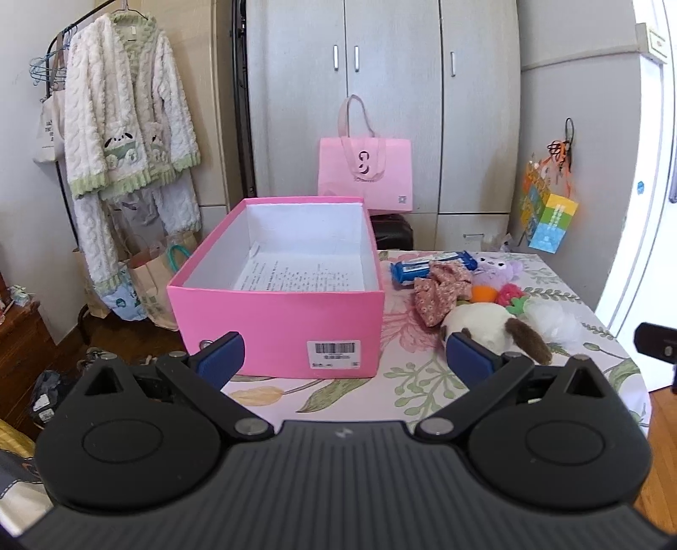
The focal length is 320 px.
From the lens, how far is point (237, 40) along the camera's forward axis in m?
1.026

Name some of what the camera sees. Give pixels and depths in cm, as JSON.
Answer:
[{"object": "pink box", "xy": [275, 313], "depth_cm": 27.2}, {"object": "printed sheet", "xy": [296, 275], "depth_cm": 49.6}]

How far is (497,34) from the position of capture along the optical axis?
2.866 feet

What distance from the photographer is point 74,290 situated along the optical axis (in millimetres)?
1125

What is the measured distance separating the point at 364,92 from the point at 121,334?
1.538m

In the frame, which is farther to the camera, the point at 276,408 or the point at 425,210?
the point at 425,210

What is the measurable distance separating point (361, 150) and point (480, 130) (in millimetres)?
493

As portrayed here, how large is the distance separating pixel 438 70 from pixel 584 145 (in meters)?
0.579

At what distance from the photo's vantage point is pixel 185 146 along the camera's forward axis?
39.73 inches

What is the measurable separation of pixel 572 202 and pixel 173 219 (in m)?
1.443

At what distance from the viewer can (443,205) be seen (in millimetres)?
1201

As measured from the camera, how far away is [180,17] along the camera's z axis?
0.871m

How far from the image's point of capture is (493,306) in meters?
0.297

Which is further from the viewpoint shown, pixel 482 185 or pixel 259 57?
pixel 482 185

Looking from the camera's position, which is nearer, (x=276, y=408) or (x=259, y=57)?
(x=276, y=408)

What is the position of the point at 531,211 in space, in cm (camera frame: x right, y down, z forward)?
(61.4, -16.9, 88.4)

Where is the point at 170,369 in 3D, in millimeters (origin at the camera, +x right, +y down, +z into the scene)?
(-51, 32, 80)

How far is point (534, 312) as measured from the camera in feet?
1.054
